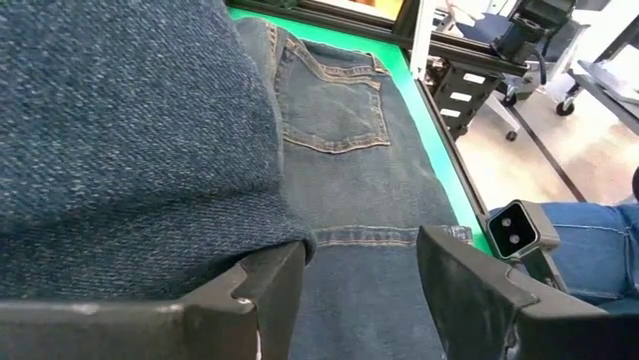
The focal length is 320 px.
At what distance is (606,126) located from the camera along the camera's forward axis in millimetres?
2615

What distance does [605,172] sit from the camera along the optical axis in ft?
7.083

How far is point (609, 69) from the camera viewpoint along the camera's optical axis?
2181mm

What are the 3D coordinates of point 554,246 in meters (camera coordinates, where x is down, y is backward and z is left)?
(0.054, -0.276, -0.200)

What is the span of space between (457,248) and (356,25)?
22.41 inches

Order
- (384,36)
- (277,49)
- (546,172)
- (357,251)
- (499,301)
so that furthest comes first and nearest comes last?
(546,172) > (384,36) > (277,49) > (357,251) > (499,301)

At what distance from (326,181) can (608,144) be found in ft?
9.973

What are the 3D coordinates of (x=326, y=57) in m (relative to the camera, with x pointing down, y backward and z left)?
(-0.175, -0.450, -0.006)

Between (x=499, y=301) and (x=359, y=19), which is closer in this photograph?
(x=499, y=301)

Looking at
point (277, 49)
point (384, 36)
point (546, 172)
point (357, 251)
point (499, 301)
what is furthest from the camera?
point (546, 172)

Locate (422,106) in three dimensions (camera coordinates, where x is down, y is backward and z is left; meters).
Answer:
(-0.111, -0.465, -0.145)

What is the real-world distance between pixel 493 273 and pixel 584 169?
2.681m

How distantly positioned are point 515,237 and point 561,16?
48.6 cm

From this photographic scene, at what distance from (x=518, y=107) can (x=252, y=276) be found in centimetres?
290.3

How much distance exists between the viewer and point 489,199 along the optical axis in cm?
167.7

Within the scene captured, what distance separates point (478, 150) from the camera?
1.968 m

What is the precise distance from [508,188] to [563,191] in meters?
0.413

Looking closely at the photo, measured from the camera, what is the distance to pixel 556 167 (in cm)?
205.7

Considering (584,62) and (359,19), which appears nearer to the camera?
(359,19)

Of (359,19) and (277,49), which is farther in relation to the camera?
(359,19)

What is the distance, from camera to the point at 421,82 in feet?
1.695

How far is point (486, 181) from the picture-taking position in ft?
5.845

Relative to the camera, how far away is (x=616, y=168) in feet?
7.285
